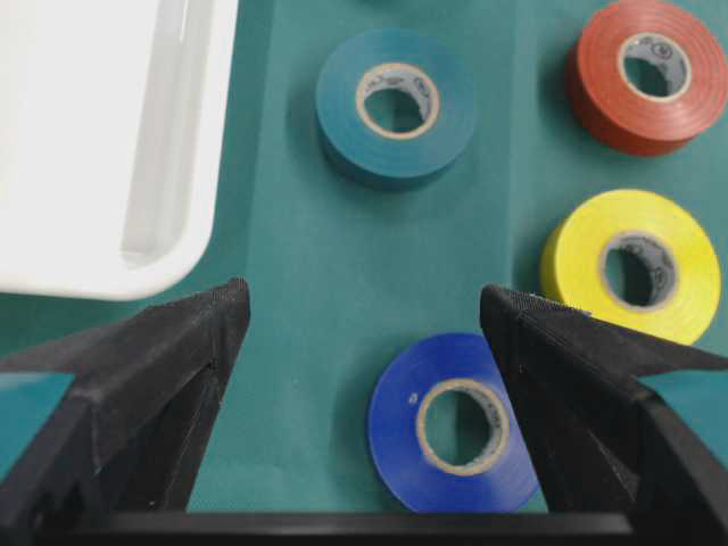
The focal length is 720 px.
Question: Give me the direct distance from the surface at 486,105 to the surface at 481,40.
A) 0.035 m B) 0.058 m C) 0.021 m
Answer: A

Question: Which one is closer up, the surface at 60,526 or the surface at 439,328?
A) the surface at 439,328 B) the surface at 60,526
Answer: B

Question: How far from the camera would you say the surface at 196,139 is?
A) 0.276 m B) 0.177 m
Answer: A

Question: Estimate how far from the lens the surface at 372,238 is.
A) 0.060 m B) 0.105 m C) 0.183 m D) 0.319 m
Answer: D

Question: Say how far the surface at 439,328 is from the surface at 696,344.
A) 0.118 m B) 0.259 m
Answer: A

